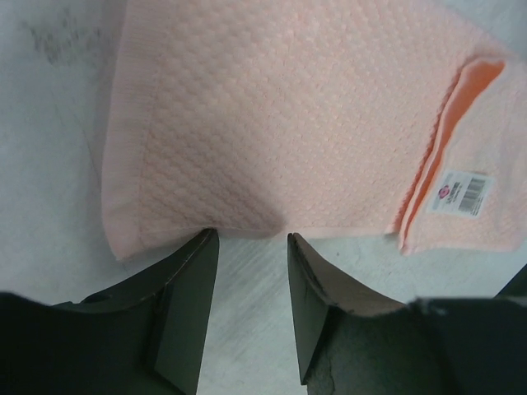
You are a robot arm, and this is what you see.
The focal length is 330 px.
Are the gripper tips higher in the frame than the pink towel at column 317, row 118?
no
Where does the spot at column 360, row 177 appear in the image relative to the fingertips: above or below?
above
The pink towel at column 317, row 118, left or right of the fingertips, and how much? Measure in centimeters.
right 3.0
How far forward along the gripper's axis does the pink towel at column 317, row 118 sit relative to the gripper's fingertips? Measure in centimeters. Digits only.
4.5
